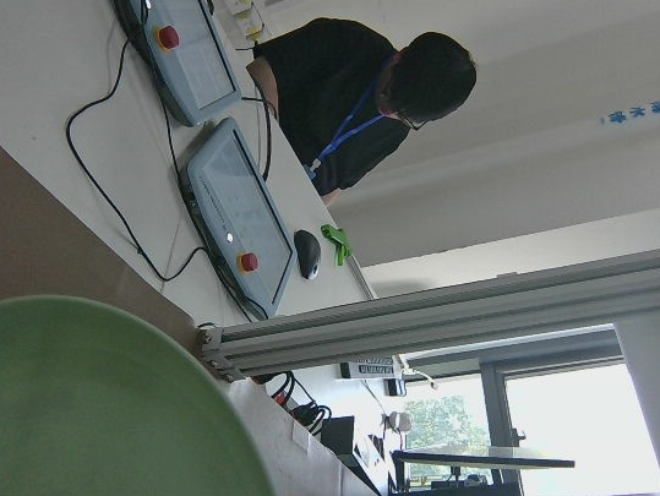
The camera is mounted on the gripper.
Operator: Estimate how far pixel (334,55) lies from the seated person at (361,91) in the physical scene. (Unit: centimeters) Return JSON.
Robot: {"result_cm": 11}
